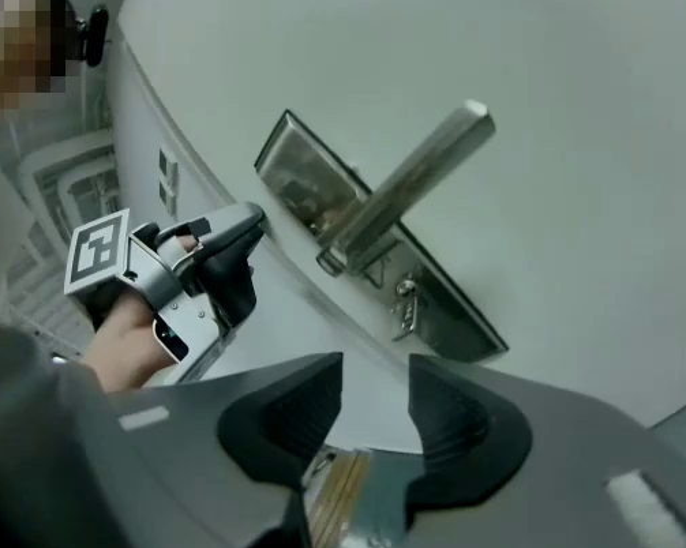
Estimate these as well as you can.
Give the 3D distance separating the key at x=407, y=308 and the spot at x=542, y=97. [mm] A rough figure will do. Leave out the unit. 208
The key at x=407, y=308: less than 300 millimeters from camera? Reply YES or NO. YES.
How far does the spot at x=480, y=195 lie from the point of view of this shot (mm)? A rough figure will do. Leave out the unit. 124
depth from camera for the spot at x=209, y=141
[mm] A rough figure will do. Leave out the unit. 205
